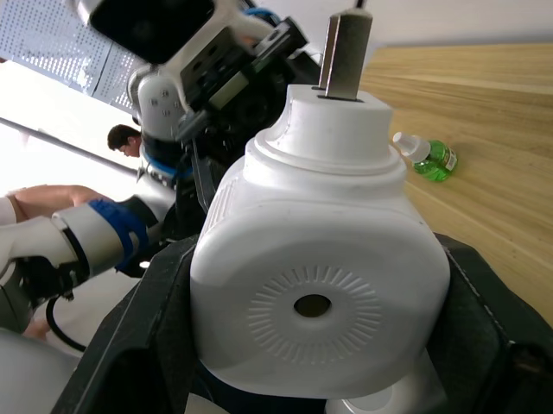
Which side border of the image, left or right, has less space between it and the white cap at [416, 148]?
right

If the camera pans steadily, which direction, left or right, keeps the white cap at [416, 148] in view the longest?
right

